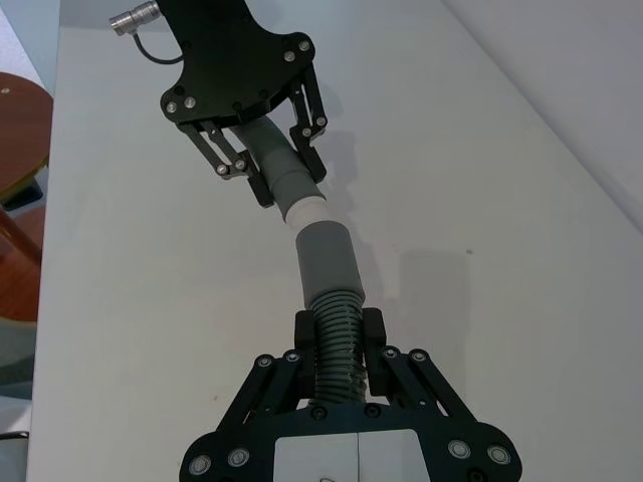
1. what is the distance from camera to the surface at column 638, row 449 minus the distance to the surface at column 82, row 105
About -23 cm
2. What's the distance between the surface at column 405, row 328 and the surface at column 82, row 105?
About 45 cm
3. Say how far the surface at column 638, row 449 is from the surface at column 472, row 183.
About 21 cm
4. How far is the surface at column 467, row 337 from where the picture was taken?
About 27 cm
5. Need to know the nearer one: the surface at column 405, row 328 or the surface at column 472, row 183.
The surface at column 405, row 328
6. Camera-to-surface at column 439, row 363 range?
About 27 cm
